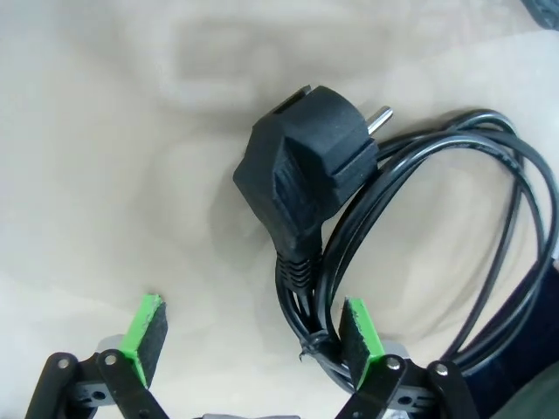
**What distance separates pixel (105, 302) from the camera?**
15.6 centimetres from the camera.

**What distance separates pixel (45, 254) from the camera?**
14.7 centimetres from the camera.

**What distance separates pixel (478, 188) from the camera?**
12.2 centimetres from the camera.

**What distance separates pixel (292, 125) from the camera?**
8.5 centimetres from the camera.

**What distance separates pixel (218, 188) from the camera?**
12.8 centimetres from the camera.

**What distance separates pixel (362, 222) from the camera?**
11.2 centimetres from the camera.

